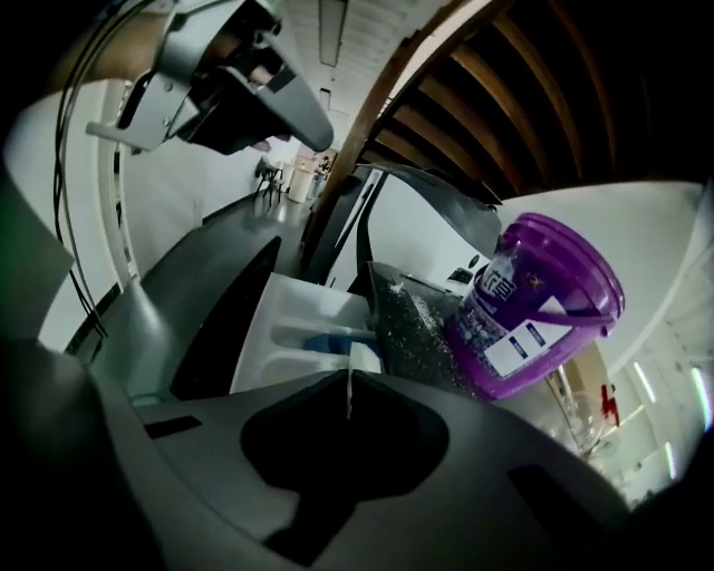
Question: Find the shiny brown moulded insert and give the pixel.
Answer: I can't tell, because I don't see any shiny brown moulded insert.

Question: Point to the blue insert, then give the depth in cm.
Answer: [334, 341], 18.7 cm

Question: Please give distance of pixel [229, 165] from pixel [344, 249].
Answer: Around 216.0 cm

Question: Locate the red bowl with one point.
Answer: There isn't a red bowl in this view.

